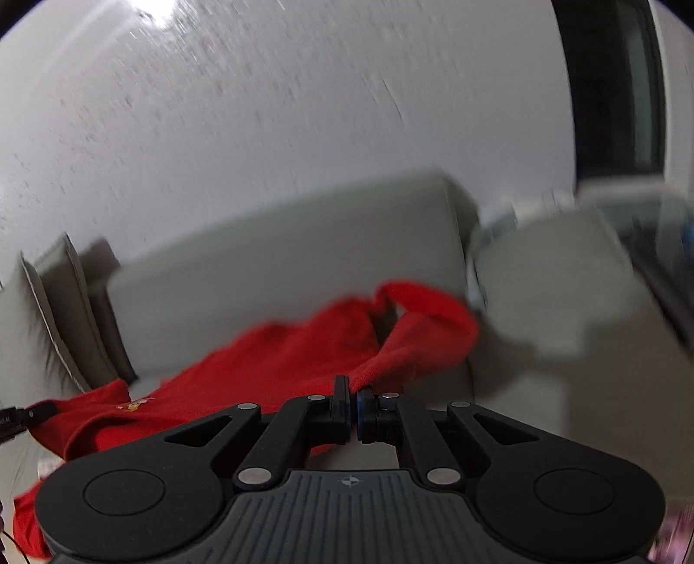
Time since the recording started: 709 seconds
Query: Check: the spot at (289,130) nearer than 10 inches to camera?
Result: No
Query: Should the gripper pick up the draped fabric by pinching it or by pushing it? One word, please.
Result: Pinching
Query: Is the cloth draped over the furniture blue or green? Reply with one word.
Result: Red
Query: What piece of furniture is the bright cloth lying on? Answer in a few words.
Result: A grey sofa
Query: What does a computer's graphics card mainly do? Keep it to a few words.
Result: Renders images for display
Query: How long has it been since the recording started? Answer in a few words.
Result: 709 seconds
